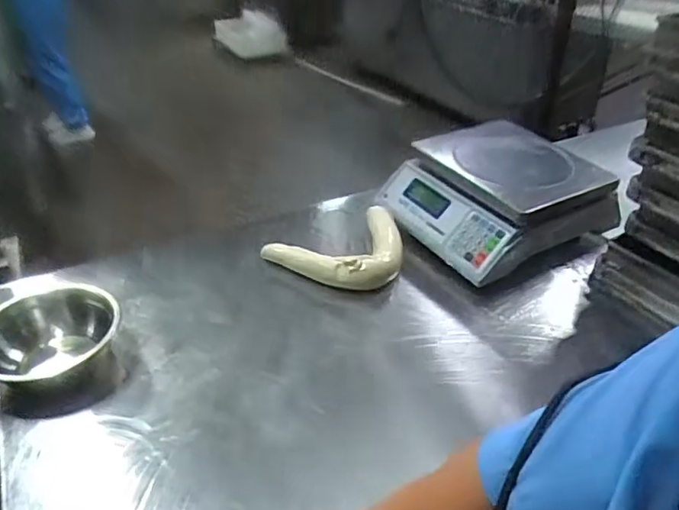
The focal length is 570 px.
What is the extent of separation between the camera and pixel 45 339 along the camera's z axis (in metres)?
0.734

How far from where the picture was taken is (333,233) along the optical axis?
3.374 ft

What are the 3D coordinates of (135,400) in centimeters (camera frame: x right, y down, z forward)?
(-24.8, 17.7, 68.9)

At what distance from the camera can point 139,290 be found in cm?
90.9

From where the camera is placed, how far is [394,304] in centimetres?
83.4

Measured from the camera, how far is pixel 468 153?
0.988 m

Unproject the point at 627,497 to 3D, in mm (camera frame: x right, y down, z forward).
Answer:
(128, 108, 252)

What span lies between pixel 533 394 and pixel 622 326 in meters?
0.226

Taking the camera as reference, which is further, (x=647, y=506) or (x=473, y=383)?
(x=473, y=383)

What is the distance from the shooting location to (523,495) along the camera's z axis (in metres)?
0.310

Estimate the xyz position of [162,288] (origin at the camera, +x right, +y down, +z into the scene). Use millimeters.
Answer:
(-287, 54, 915)

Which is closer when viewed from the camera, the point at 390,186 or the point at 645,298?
the point at 645,298

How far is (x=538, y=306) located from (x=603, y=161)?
2.911ft

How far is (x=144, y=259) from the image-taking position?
0.916m

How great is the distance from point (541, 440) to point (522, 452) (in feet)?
0.044

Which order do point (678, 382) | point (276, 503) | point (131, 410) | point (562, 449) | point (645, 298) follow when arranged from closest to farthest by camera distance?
point (678, 382), point (562, 449), point (276, 503), point (131, 410), point (645, 298)

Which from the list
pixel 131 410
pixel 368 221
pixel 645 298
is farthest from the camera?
pixel 368 221

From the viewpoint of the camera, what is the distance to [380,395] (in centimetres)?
71.2

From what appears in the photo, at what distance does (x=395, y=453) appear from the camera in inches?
25.75

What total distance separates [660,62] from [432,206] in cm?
39.1

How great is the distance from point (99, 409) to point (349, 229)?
524mm

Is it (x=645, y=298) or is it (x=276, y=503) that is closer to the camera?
(x=276, y=503)

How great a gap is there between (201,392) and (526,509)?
483mm
